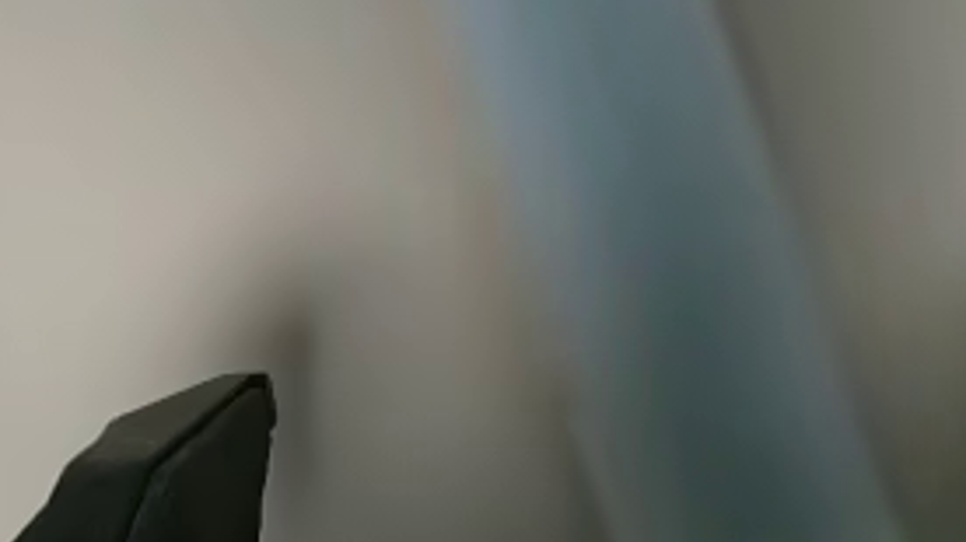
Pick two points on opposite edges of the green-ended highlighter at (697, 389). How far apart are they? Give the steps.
Real size ≈ 2.6 cm
Edges: (580, 432), (830, 342)
Apparent size = √((830 - 580)² + (432 - 342)²) = 266 px
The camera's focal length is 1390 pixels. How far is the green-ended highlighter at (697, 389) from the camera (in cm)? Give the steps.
Depth = focal length × real size / apparent size = 1390 × 2.6 / 266 = 13.6 cm
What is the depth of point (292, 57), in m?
0.14
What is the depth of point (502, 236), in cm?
13.6
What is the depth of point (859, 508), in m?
0.13
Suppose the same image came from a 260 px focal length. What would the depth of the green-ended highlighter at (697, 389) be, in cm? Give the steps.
Depth = focal length × real size / apparent size = 260 × 2.6 / 266 = 2.5 cm
